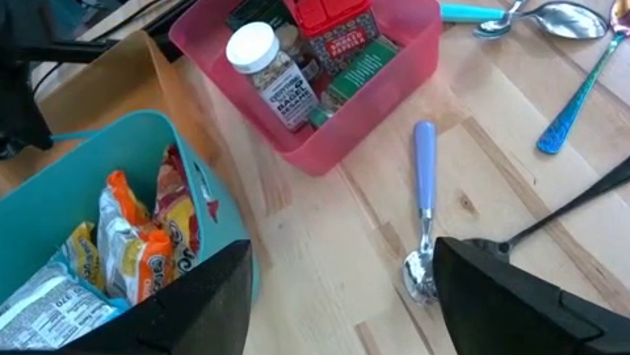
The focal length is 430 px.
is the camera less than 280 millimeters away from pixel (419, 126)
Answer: no
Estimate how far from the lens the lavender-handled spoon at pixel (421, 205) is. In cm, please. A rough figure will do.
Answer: 35 centimeters
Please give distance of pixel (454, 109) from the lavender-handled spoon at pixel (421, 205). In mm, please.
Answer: 98 millimeters
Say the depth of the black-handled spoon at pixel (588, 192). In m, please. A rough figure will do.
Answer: 0.31 meters
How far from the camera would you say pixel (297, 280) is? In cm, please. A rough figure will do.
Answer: 37 centimeters
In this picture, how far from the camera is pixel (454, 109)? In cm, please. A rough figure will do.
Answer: 39 centimeters
